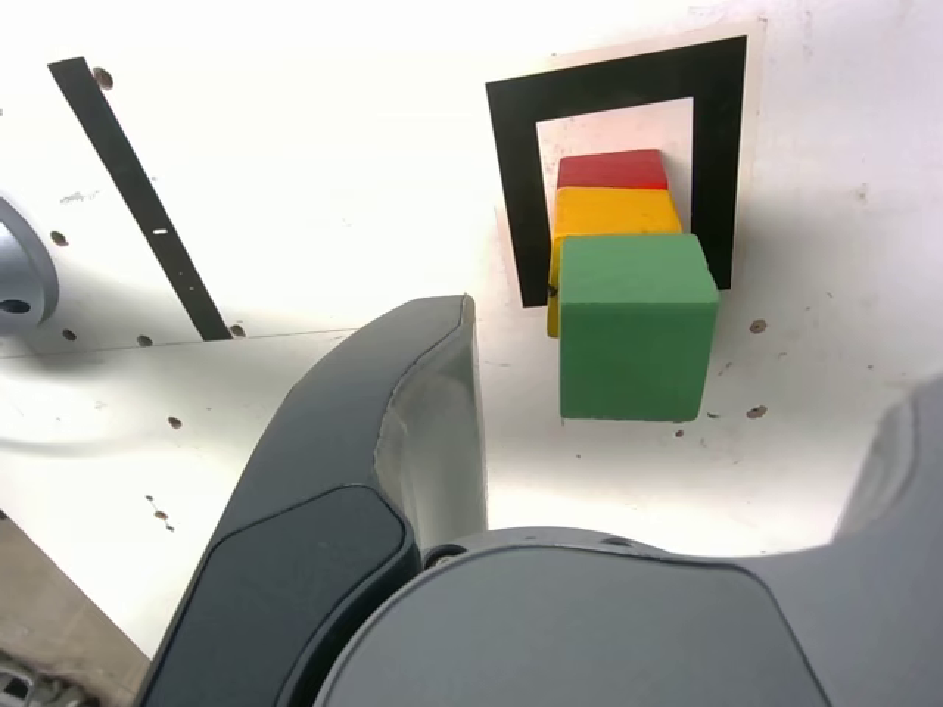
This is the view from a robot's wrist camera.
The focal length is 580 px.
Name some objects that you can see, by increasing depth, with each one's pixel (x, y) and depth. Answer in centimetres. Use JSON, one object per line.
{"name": "green cube", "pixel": [638, 311], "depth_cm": 13.9}
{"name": "yellow cube", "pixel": [579, 211], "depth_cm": 19.3}
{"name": "red cube", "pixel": [631, 168], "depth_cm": 22.1}

